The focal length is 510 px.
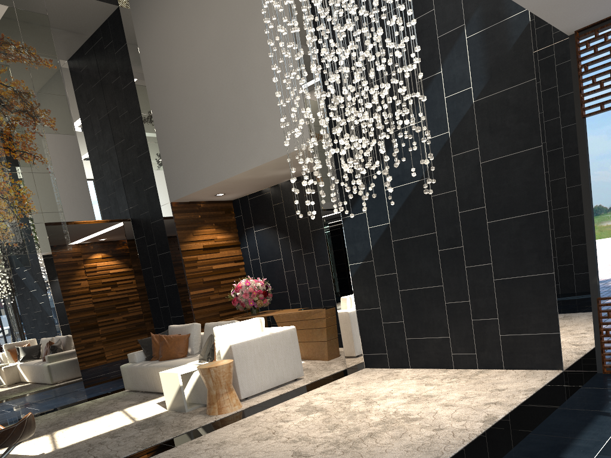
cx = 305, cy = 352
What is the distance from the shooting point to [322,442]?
396 centimetres

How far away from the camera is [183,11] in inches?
284

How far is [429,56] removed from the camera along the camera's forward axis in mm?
4994

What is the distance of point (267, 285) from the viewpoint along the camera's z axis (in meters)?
8.61

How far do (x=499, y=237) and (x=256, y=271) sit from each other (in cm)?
520

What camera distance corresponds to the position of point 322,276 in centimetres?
829

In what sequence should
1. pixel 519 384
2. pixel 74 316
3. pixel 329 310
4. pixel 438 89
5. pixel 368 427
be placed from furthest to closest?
1. pixel 74 316
2. pixel 329 310
3. pixel 438 89
4. pixel 519 384
5. pixel 368 427

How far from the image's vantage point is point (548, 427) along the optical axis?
3503 millimetres

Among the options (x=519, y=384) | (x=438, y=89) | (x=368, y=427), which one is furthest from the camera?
(x=438, y=89)

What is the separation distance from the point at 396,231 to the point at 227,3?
3850 millimetres

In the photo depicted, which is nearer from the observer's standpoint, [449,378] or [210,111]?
[449,378]

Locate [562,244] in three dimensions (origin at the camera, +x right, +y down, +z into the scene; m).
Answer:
(2.28, -0.96, 4.57)

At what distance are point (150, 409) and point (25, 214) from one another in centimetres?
356

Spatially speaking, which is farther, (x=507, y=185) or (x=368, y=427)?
(x=507, y=185)

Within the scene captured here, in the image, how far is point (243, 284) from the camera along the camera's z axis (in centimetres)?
846

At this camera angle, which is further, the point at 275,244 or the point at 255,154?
the point at 275,244

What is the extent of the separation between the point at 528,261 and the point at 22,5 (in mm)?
8242

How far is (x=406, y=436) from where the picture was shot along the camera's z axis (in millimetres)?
3766

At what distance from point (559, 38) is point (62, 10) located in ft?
24.8

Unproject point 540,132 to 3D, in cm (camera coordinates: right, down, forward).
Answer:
(205, -192, 448)

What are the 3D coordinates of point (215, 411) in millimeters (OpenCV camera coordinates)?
(-938, 613, 5372)

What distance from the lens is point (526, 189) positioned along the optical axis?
15.3ft

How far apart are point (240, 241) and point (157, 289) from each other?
1741 millimetres
